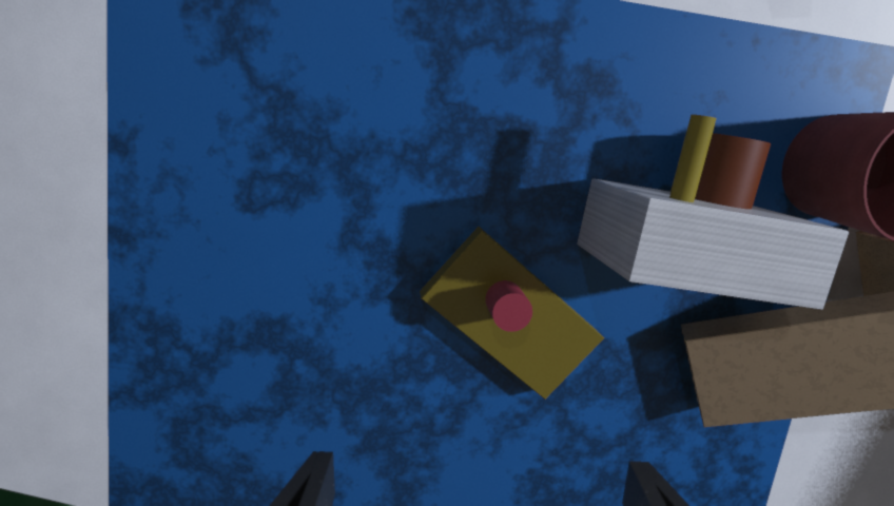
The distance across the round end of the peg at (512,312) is 2.0cm.
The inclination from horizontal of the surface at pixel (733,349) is 21°.
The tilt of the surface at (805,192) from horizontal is 87°.
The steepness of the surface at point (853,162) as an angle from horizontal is 88°.
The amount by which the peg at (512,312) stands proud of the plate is 2.2cm.
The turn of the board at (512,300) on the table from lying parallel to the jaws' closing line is 40°.
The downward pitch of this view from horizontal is 75°.
